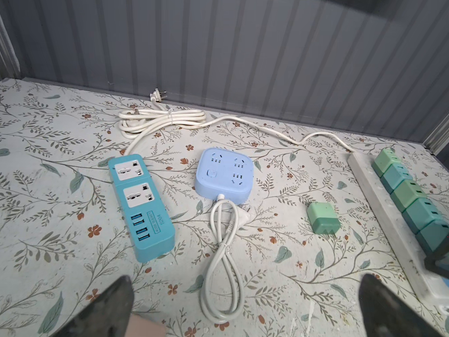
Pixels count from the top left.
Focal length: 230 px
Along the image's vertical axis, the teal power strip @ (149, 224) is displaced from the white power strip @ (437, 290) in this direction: up.
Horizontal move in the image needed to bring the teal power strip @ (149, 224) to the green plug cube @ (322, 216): right.
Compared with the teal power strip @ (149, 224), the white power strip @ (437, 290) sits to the right in the photo.
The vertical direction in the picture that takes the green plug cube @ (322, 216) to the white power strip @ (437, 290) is down.
